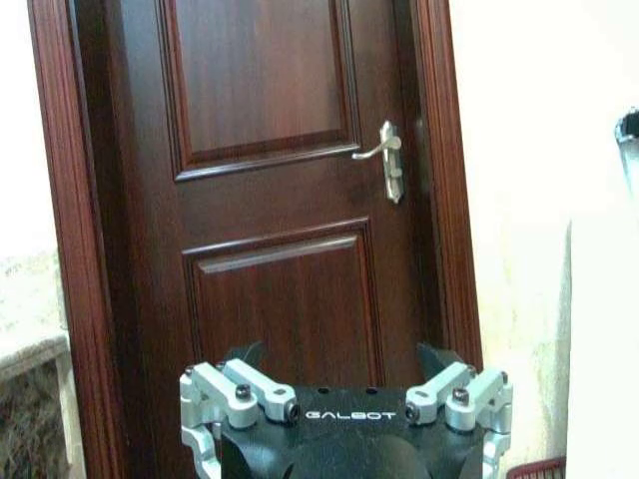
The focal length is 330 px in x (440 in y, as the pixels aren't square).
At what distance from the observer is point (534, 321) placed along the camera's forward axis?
0.704 metres

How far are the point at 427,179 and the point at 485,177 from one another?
4.80 inches

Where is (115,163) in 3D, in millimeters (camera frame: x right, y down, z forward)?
(-451, -134, 706)

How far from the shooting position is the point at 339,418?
0.431 feet

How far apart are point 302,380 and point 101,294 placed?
441 mm

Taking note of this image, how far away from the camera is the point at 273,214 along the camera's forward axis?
762 millimetres

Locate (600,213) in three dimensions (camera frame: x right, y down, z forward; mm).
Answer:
(609, -53, 710)

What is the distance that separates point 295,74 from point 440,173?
374 mm

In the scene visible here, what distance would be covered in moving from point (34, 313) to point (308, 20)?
0.731m

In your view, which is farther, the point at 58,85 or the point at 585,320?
the point at 585,320

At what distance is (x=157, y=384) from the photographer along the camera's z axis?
74.3cm

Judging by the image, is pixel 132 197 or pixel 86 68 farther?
pixel 132 197

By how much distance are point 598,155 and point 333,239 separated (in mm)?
598

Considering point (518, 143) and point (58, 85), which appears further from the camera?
point (518, 143)

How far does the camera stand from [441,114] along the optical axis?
675 millimetres

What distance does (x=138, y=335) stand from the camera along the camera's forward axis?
0.727 m

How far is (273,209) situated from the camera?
762 millimetres

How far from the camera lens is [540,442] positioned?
708 mm

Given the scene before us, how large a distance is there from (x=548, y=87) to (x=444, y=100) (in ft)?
0.791

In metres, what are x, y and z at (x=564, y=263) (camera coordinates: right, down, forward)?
(0.527, 0.030, 0.706)

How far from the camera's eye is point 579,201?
2.319ft
